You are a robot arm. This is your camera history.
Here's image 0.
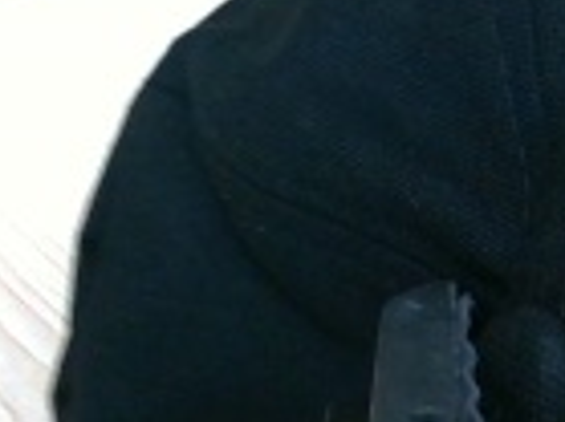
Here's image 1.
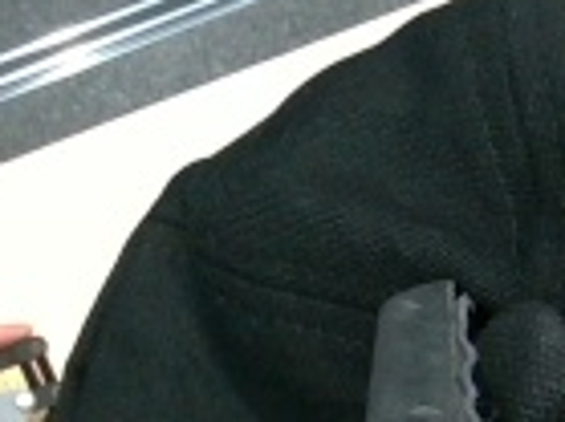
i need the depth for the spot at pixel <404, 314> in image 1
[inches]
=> Somewhere near 3.8 in.
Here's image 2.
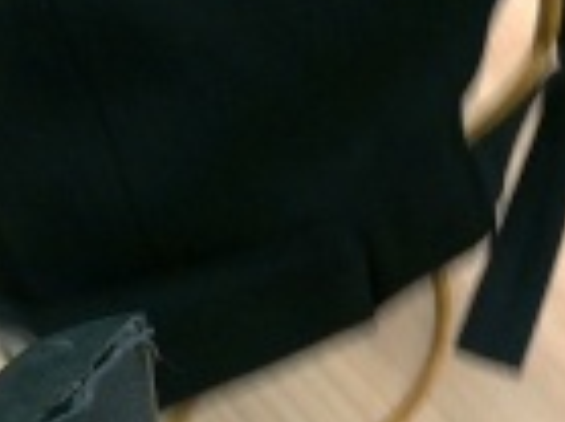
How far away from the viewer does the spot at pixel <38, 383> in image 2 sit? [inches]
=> I'd say 3.3 in.
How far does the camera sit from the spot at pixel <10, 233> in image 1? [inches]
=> It's about 20.1 in away.
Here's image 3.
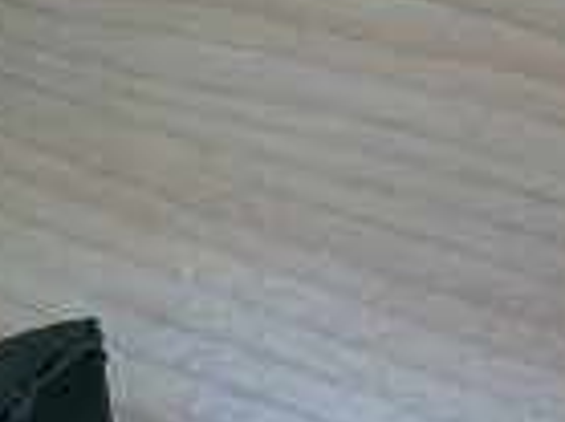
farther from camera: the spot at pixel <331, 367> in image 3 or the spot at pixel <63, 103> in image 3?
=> The more distant is the spot at pixel <63, 103> in image 3.
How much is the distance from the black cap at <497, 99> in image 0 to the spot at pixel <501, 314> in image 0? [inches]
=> Approximately 1.0 in.
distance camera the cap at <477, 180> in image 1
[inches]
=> Around 4.3 in.
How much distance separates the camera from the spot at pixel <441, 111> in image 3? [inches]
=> Somewhere near 4.9 in.
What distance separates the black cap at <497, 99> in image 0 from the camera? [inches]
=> 4.1 in, roughly.
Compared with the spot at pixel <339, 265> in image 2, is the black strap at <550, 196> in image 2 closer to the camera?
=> no
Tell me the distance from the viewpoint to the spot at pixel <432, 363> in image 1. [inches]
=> Looks like 3.3 in.
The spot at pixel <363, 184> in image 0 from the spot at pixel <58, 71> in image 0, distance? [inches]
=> It's about 5.8 in.
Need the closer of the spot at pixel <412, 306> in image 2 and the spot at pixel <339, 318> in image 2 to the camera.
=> The spot at pixel <339, 318> in image 2 is nearer the lens.
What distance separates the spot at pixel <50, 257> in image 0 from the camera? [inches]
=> It's 9.3 in away.
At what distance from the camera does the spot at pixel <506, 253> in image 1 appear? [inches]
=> The camera is 4.1 in from the spot at pixel <506, 253> in image 1.
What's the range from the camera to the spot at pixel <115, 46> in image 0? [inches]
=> 9.7 in.
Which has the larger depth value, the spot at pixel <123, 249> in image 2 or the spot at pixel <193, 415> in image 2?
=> The spot at pixel <193, 415> in image 2, by depth.
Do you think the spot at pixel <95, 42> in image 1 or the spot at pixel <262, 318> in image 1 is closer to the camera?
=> That would be the spot at pixel <262, 318> in image 1.
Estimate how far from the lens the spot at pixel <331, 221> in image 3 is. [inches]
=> Somewhere near 4.6 in.
